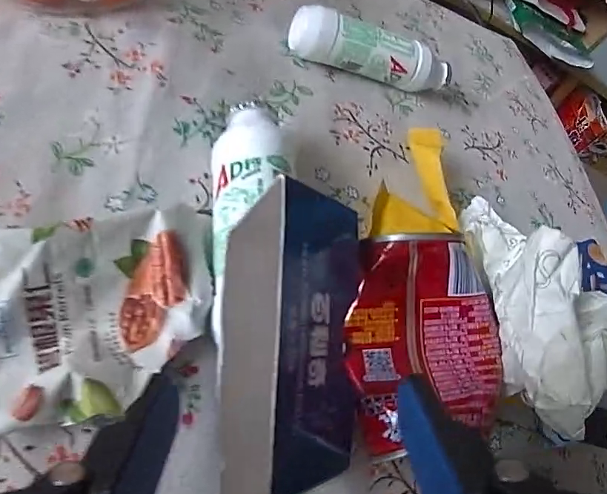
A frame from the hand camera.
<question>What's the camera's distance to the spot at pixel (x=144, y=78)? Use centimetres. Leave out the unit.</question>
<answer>21.8</answer>
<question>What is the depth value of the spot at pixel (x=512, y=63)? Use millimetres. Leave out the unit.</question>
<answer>429</answer>
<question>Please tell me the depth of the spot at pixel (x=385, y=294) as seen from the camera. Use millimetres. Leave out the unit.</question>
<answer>166</answer>
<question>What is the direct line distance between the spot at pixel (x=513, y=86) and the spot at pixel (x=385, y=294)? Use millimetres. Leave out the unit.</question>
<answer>346</answer>
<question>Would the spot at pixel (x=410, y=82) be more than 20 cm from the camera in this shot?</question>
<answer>Yes</answer>
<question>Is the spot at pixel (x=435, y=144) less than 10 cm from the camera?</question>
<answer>No</answer>
